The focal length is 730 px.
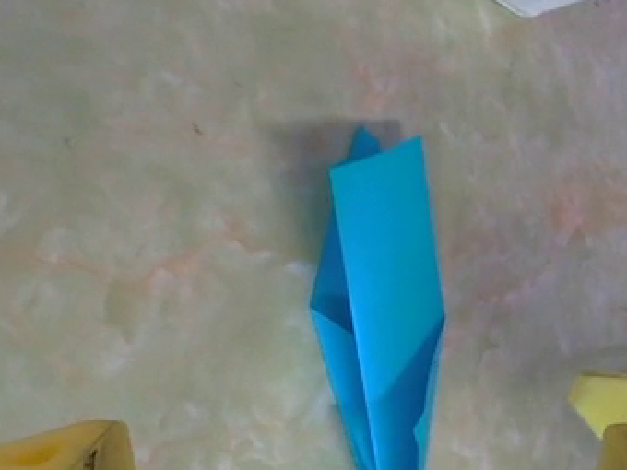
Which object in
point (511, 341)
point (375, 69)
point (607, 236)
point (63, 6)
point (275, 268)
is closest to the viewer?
point (63, 6)

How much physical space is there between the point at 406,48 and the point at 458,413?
0.193 metres

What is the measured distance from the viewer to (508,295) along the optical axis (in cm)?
42.9

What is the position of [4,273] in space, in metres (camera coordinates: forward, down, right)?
(0.215, 0.011, -0.089)

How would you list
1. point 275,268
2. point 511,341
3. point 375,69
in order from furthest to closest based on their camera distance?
1. point 511,341
2. point 375,69
3. point 275,268

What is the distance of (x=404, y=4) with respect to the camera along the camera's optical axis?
1.264 ft

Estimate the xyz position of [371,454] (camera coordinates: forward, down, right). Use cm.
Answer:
(30.9, 9.2, 2.5)

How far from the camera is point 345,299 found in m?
0.296

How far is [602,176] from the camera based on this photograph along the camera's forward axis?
56.5 centimetres

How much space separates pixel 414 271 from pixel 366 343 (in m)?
0.053

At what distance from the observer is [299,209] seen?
30.8cm

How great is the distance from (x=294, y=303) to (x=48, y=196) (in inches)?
4.31

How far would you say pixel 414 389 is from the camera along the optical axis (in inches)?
12.88

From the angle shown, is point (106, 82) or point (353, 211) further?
point (353, 211)

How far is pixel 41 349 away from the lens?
0.221m

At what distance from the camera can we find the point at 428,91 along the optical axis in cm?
39.3

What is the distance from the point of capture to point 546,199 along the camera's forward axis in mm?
485

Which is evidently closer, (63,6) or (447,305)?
(63,6)

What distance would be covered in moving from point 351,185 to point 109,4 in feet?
0.374

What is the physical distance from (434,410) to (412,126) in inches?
5.68

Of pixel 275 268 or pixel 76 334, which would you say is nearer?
pixel 76 334

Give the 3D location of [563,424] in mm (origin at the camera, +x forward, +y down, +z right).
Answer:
(460, 121, 159)

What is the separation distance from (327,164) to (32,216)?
5.44 inches
